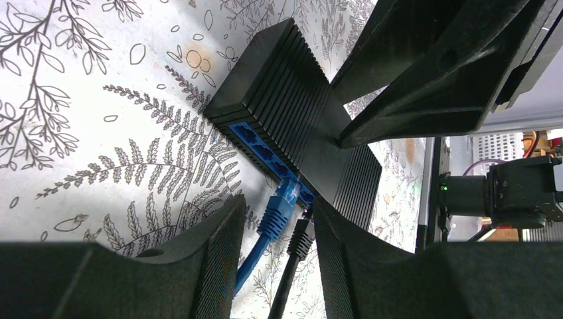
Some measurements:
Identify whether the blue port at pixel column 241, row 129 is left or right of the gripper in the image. left
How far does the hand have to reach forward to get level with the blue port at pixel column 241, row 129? approx. 0.8 inches
